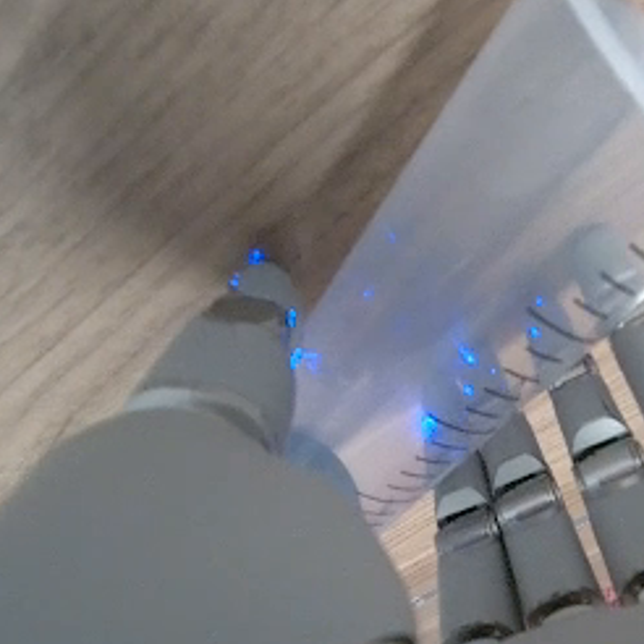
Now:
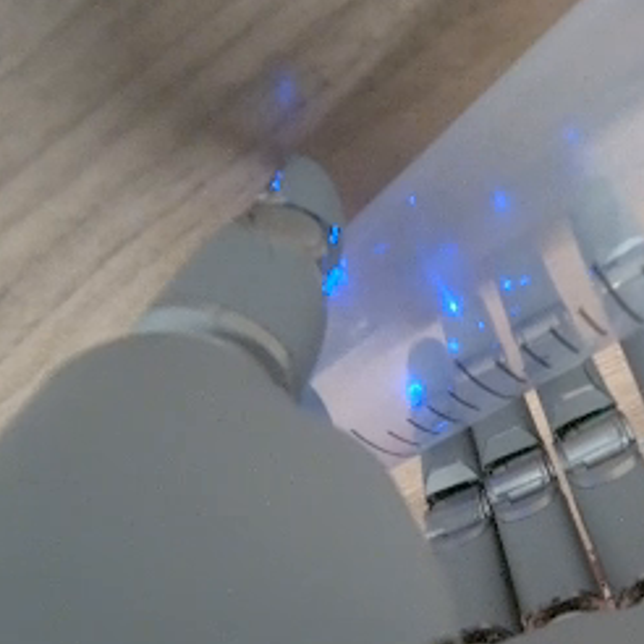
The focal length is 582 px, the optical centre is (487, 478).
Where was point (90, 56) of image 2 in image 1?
[139, 225]
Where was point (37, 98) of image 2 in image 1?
[96, 263]
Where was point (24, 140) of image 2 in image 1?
[85, 297]
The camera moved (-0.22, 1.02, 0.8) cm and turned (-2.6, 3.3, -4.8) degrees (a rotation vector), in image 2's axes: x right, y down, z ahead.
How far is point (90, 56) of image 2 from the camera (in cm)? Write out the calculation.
Same point in image 1: (139, 225)
Lens distortion: small, but non-square pixels can throw off triangulation
Estimated depth ≈ 10.2 cm
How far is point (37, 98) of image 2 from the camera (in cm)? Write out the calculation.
Same point in image 1: (96, 263)
Lens distortion: small, but non-square pixels can throw off triangulation
Estimated depth ≈ 10.5 cm
